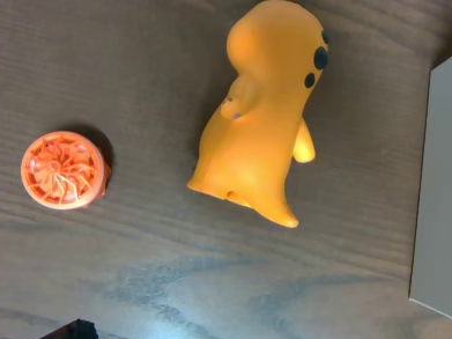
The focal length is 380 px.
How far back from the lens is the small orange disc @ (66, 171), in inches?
9.7 in

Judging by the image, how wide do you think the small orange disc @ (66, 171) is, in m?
0.052 m

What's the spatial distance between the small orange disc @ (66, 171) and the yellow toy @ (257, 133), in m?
0.131 m

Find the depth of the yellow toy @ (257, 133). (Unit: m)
0.220 m

